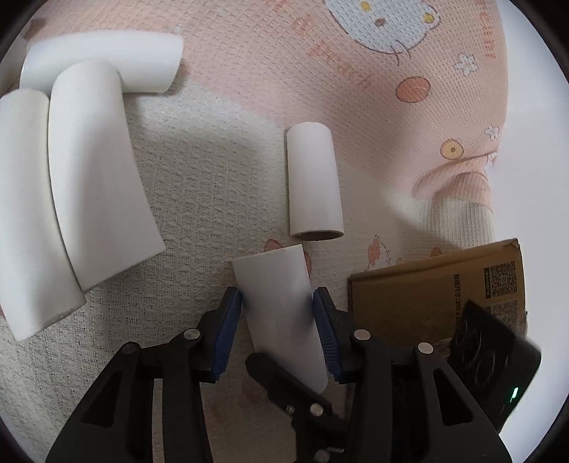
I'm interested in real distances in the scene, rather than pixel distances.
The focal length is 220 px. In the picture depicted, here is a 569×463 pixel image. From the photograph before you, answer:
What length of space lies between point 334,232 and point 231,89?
0.147 metres

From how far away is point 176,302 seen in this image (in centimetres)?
10.4

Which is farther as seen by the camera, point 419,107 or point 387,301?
point 419,107

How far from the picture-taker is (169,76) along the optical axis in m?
0.087

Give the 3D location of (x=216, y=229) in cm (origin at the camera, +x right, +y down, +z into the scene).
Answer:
(-3.9, -0.6, 13.1)

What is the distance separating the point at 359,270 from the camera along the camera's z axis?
0.257 m

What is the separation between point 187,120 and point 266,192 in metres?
0.081

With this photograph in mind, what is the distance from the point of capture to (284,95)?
197mm

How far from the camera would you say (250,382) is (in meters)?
0.123

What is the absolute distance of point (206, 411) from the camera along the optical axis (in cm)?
9.6

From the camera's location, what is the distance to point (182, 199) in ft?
0.385

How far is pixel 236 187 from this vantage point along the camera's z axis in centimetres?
14.6

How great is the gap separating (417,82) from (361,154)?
0.521ft

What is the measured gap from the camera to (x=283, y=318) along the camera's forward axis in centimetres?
11.1

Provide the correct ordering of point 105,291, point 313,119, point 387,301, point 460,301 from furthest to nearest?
point 313,119, point 387,301, point 460,301, point 105,291

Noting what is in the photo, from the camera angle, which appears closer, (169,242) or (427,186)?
(169,242)

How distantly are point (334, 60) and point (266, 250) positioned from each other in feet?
0.769

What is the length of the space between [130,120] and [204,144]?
0.055m

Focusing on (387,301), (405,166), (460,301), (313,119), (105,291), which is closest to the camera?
(105,291)

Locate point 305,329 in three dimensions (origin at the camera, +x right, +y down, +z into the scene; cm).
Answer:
(1.4, 5.1, 11.4)

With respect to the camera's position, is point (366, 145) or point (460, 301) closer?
point (460, 301)

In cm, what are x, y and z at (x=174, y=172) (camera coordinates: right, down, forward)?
(-6.3, -3.9, 11.5)

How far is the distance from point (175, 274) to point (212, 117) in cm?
11.3
